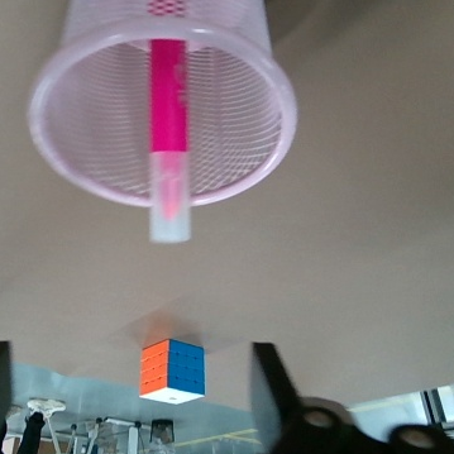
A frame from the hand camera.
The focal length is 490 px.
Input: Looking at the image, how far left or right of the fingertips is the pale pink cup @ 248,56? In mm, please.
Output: Right: 34mm.
